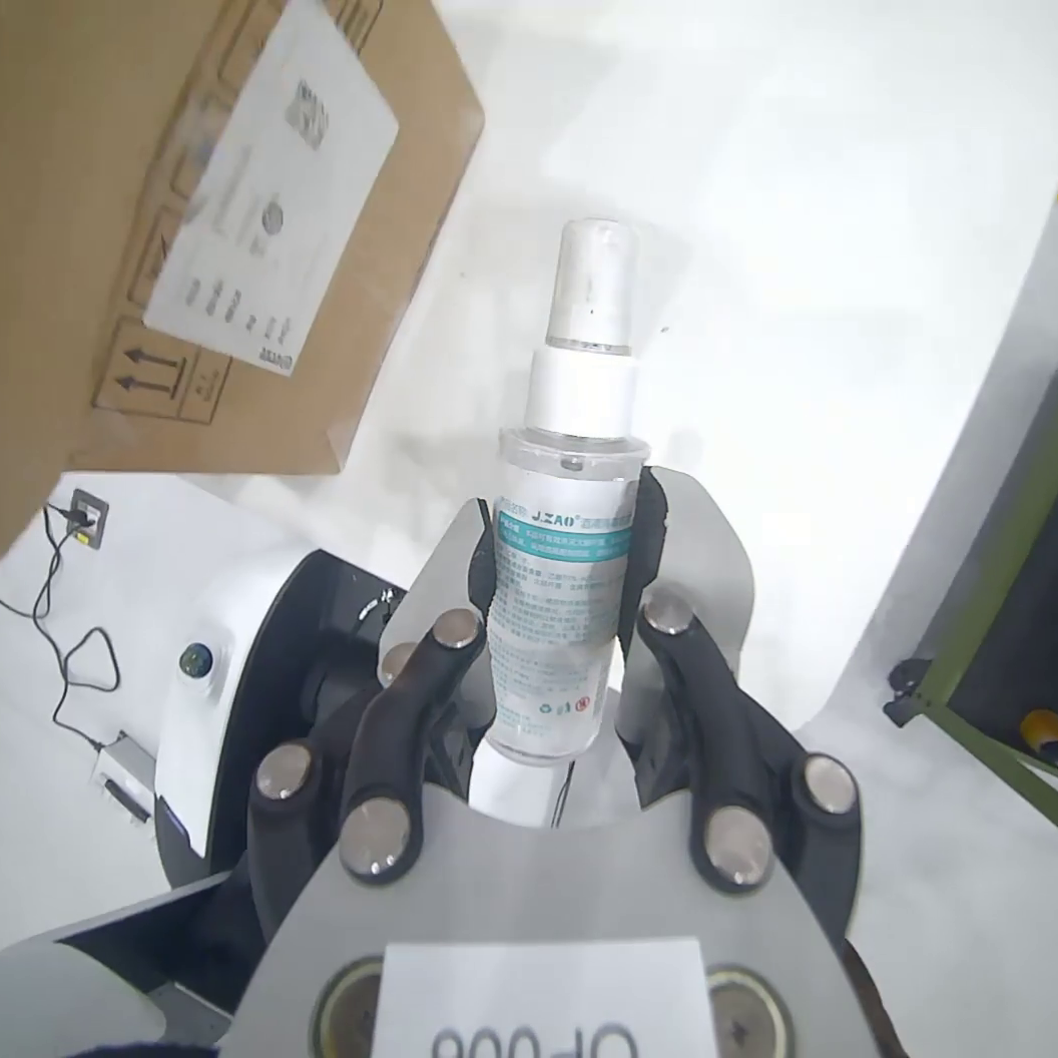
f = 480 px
If the printed label at pixel x=277, y=203 were mistakenly moved to exactly where the white-capped spray bottle at pixel x=570, y=472 is, would it shift to the right or left?
[A] left
[B] right
Answer:
B
Which direction word would guide someone correctly about where the white-capped spray bottle at pixel x=570, y=472 is relative to the printed label at pixel x=277, y=203, right or left?
[A] left
[B] right
Answer:
B
Would a depth camera at this viewpoint give the printed label at pixel x=277, y=203 a lesser depth reading than the white-capped spray bottle at pixel x=570, y=472?
[A] no
[B] yes
Answer:
A
If you counted objects on each side of the photo's vertical midline, which side's count, left or right, would leave out the cardboard box at pixel x=85, y=115?
[A] right
[B] left
Answer:
A
Would it be incorrect to say the printed label at pixel x=277, y=203 sits farther from the lens than the white-capped spray bottle at pixel x=570, y=472?
[A] no
[B] yes
Answer:
A
